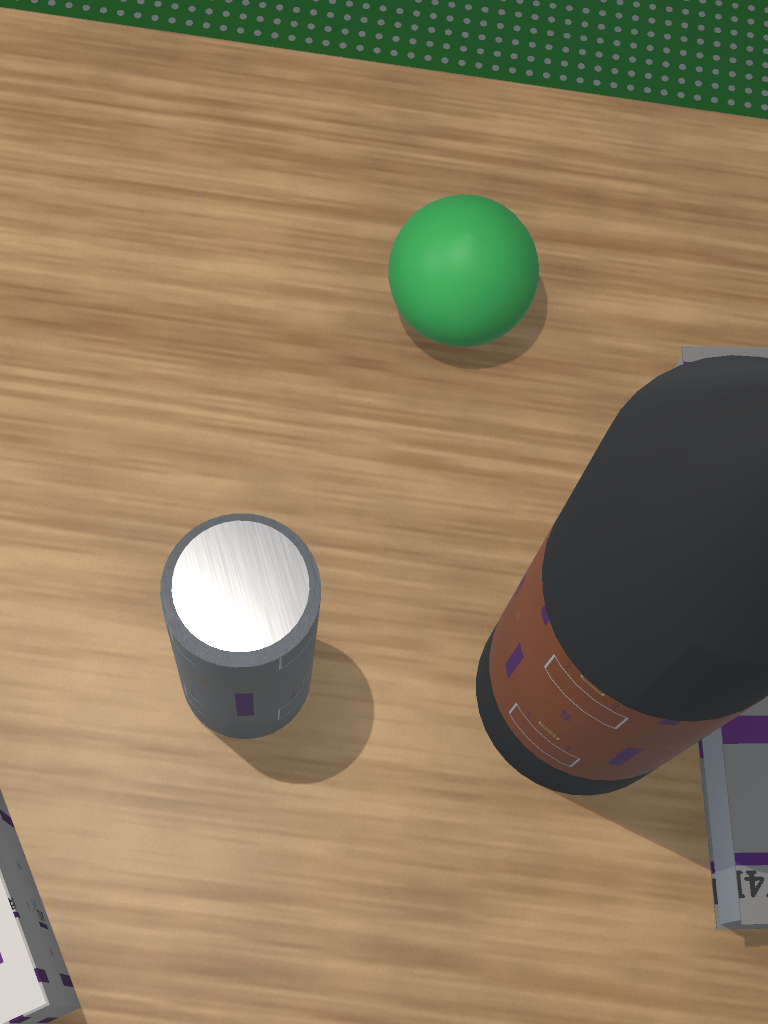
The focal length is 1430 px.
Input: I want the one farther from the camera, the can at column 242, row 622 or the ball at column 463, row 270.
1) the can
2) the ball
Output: 2
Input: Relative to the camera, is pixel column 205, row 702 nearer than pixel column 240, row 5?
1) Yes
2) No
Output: 1
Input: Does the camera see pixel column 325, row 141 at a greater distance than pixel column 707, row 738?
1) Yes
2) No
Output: 1
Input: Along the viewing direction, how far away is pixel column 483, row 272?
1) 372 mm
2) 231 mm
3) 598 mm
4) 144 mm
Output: 3
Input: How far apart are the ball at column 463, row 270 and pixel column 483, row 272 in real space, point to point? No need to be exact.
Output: 8 mm
